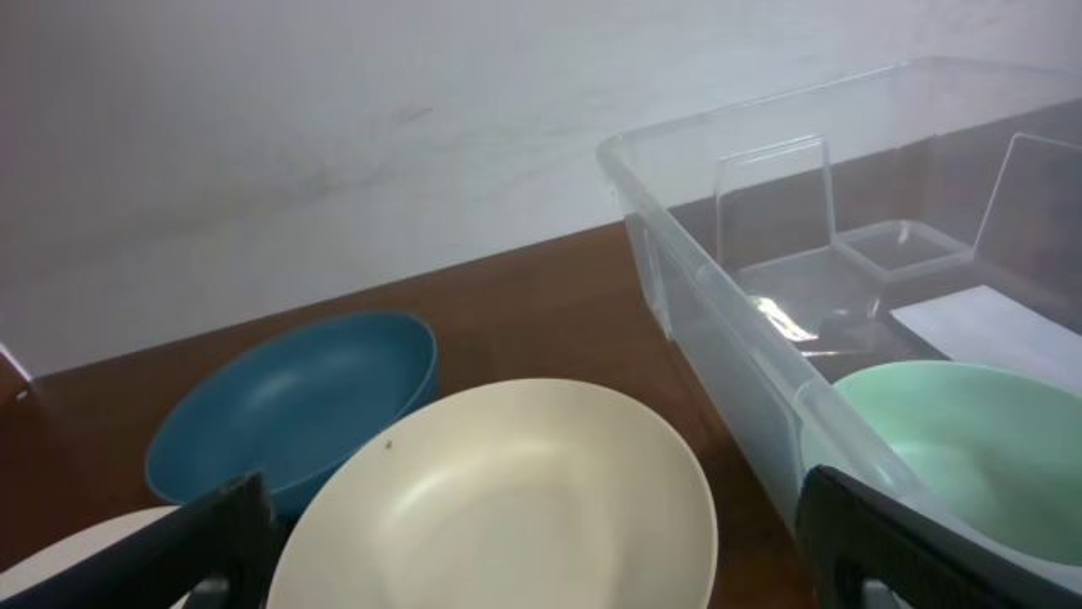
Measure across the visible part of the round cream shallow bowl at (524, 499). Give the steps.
Real size: about 19.5 cm
Edge pixels: (318, 493), (709, 493)
Size in the image = 709 - 318 = 391 px
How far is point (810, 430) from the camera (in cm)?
15.8
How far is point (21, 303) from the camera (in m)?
0.57
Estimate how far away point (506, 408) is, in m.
0.33
